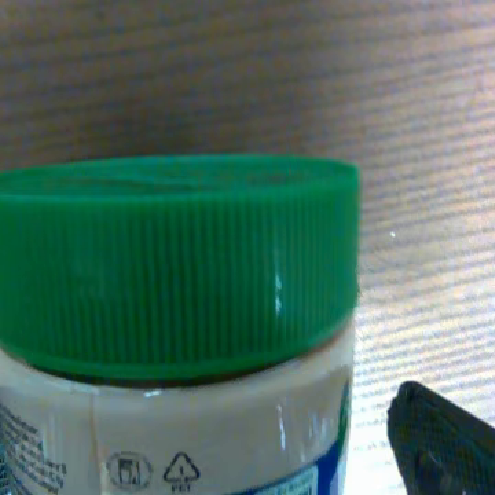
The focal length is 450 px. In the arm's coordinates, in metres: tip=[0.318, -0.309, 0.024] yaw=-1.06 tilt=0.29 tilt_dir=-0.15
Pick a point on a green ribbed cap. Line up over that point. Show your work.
Green ribbed cap: pixel (168, 261)
Going straight down, the gripper lands at: (177, 341)
Error right in the picture: about -0.009 m
Error up in the picture: about 0.039 m
Picture right, in the arm's axes = (cos(yaw), sin(yaw)) = (cos(-1.06), sin(-1.06)) = (0.489, -0.872)
Picture up, in the arm's axes = (-sin(yaw), cos(yaw)) = (0.872, 0.489)
Move = error right * picture right + error up * picture up = -0.009 * (0.489, -0.872) + 0.039 * (0.872, 0.489) = (0.030, 0.027) m
New position = tip + move = (0.318, -0.309) + (0.030, 0.027) = (0.348, -0.282) m
Distance to move = sqrt(0.030^2 + 0.027^2) = 0.040 m
Lined up before moving (within 0.02 m)? 0.040 >= 0.02, so no
